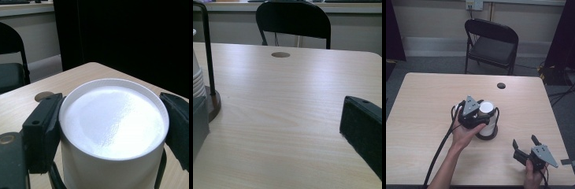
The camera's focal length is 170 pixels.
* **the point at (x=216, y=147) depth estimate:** 16.4cm
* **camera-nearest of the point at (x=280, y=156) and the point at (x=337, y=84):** the point at (x=280, y=156)
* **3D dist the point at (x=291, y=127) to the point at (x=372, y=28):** 149.6cm
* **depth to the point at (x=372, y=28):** 143.5cm
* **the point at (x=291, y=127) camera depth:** 20.3cm
